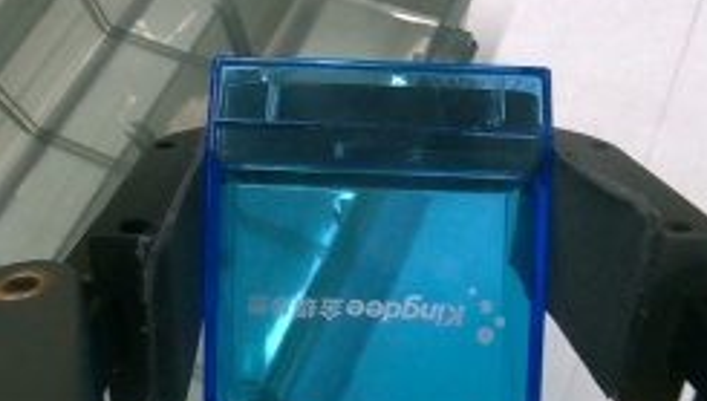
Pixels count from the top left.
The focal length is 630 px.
Give the 3D distance separating the spot at pixel (x=350, y=209) and the small translucent blue case at (x=376, y=266). -> Just about 0.8 centimetres.
How far is the spot at pixel (x=379, y=289) away from the spot at pixel (x=264, y=44)? -> I get 15.9 centimetres.
what is distance of the small translucent blue case at (x=376, y=266) to the camera -> The small translucent blue case at (x=376, y=266) sits about 8.4 centimetres away.
What is the depth value of the spot at pixel (x=639, y=212)? -> Approximately 7.3 centimetres.
